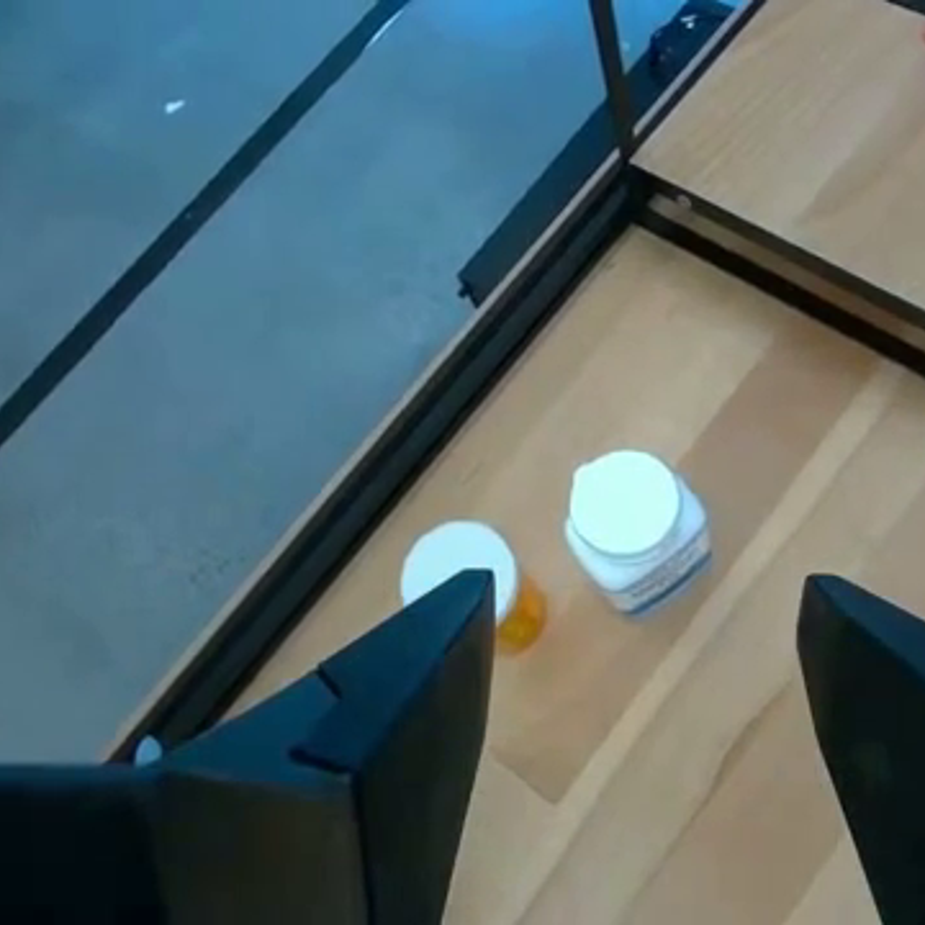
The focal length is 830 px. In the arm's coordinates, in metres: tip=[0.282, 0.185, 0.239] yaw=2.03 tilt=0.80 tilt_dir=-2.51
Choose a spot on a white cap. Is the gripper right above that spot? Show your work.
White cap: pixel (461, 548)
Going straight down, the gripper lands at: (712, 776)
Gap right in the image ≈ -0.087 m
Gap up in the image ≈ 0.077 m
Image right, in the arm's axes = (cos(yaw), sin(yaw)) = (cos(2.03), sin(2.03)) = (-0.443, 0.896)
Image up, in the arm's axes = (-sin(yaw), cos(yaw)) = (-0.896, -0.443)
Move = gap right × image right + gap up × image up = -0.087 × (-0.443, 0.896) + 0.077 × (-0.896, -0.443) = (-0.030, -0.112) m
Target = tip + move = (0.282, 0.185) + (-0.030, -0.112) = (0.252, 0.073) m
Length of the move = √((-0.030)² + (-0.112)²) = 0.116 m
Lined up (within 0.02 m)? 0.116 ≥ 0.02, so no
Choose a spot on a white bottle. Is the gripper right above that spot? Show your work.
White bottle: pixel (638, 530)
Going straight down, the gripper lands at: (712, 776)
Gap right in the image ≈ -0.018 m
Gap up in the image ≈ 0.075 m
Image right, in the arm's axes = (cos(yaw), sin(yaw)) = (cos(2.03), sin(2.03)) = (-0.443, 0.896)
Image up, in the arm's axes = (-sin(yaw), cos(yaw)) = (-0.896, -0.443)
Move = gap right × image right + gap up × image up = -0.018 × (-0.443, 0.896) + 0.075 × (-0.896, -0.443) = (-0.059, -0.049) m
Target = tip + move = (0.282, 0.185) + (-0.059, -0.049) = (0.223, 0.136) m
Length of the move = √((-0.059)² + (-0.049)²) = 0.077 m
Lined up (within 0.02 m)? 0.077 ≥ 0.02, so no
